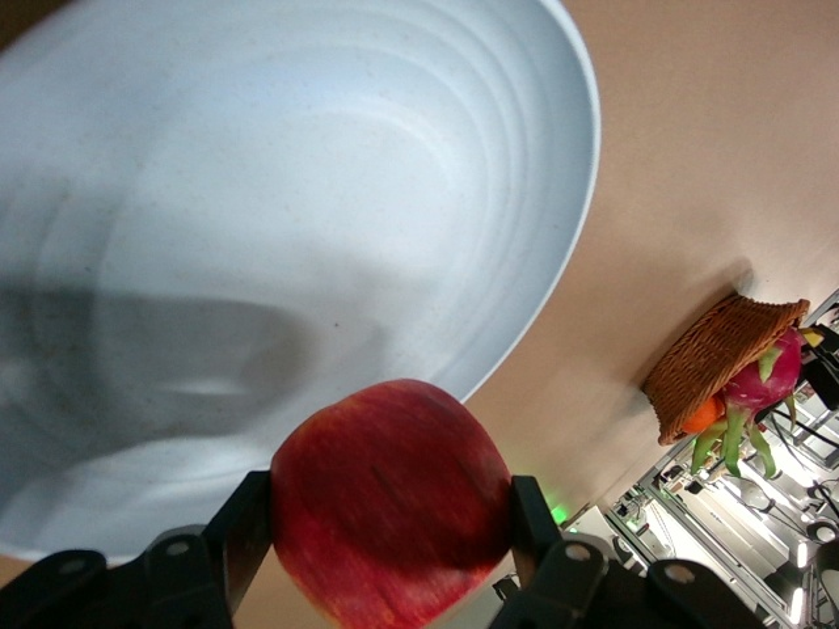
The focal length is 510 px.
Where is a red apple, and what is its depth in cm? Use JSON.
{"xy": [391, 478], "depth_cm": 12.0}
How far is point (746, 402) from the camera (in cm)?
61.7
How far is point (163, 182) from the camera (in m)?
0.11
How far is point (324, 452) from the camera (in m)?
0.13
